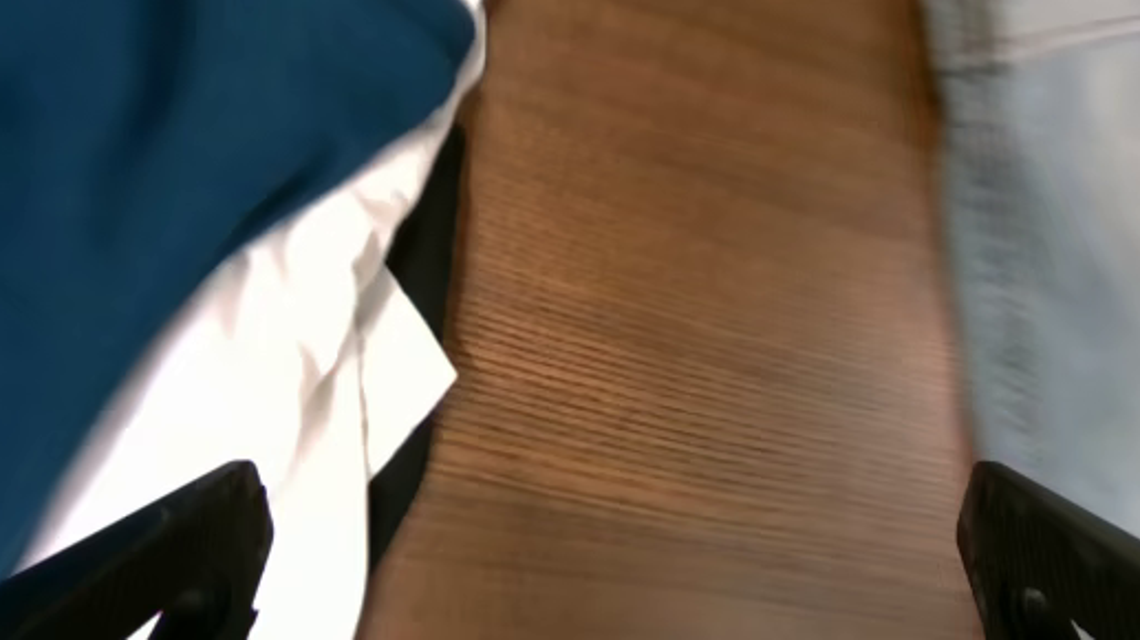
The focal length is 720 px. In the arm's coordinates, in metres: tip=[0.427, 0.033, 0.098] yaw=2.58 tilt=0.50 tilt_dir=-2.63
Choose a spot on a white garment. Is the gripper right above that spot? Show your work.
White garment: pixel (294, 374)
Where the gripper would land: (519, 358)
Gap right in the picture ~ -0.053 m
Gap up in the picture ~ 0.005 m (measured in the arm's xy plane; from this camera angle, the point appears below the landing spot)
Picture right, in the arm's axes = (cos(yaw), sin(yaw)) = (cos(2.58), sin(2.58)) = (-0.846, 0.533)
Picture up, in the arm's axes = (-sin(yaw), cos(yaw)) = (-0.533, -0.846)
Move = gap right * picture right + gap up * picture up = -0.053 * (-0.846, 0.533) + 0.005 * (-0.533, -0.846) = (0.042, -0.032) m
New position = tip + move = (0.427, 0.033) + (0.042, -0.032) = (0.469, 0.001) m
Length of the move = sqrt(0.042**2 + (-0.032)**2) = 0.053 m
Lined up (within 0.02 m)? 0.053 >= 0.02, so no
